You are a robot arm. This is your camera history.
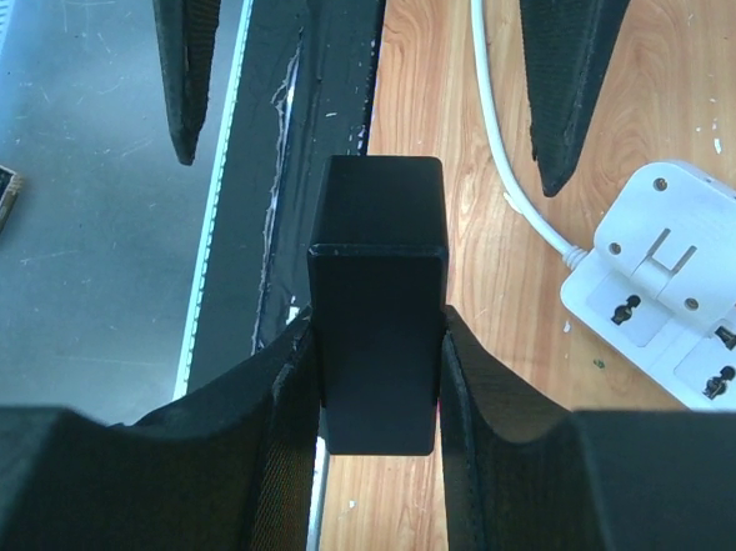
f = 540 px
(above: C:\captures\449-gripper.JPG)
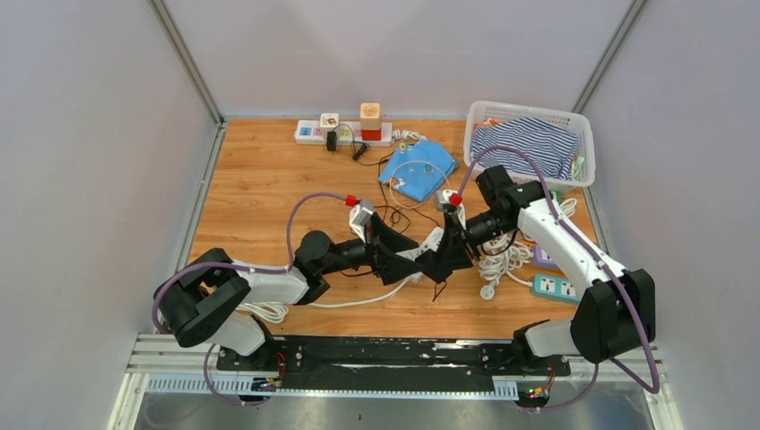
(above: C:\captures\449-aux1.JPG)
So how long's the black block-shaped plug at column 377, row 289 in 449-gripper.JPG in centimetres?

Roughly 7.9 cm.

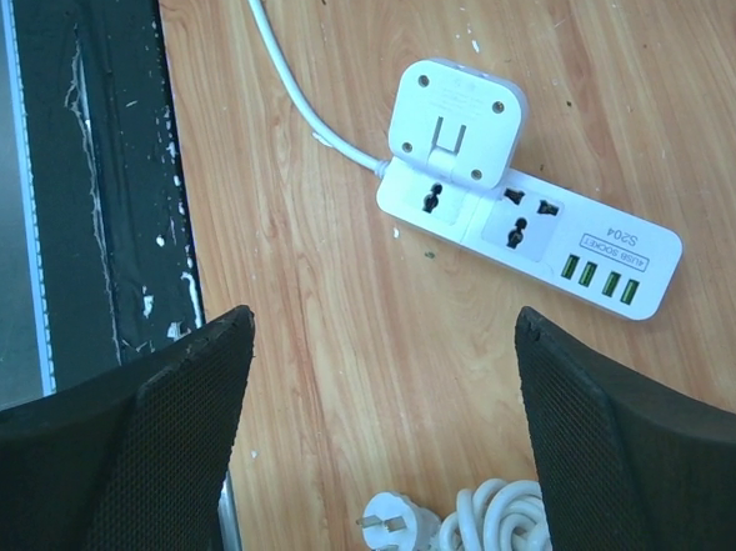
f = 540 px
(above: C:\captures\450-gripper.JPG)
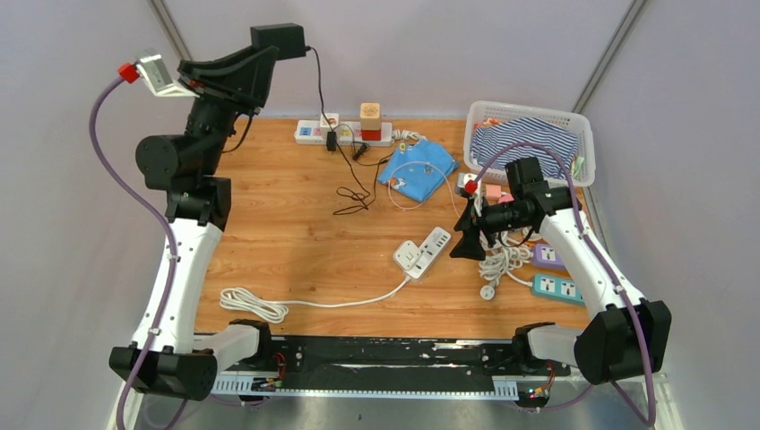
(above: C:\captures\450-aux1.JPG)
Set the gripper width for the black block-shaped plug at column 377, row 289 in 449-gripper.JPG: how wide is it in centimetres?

Roughly 2.8 cm.

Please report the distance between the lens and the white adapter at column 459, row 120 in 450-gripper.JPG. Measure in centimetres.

Roughly 26.6 cm.

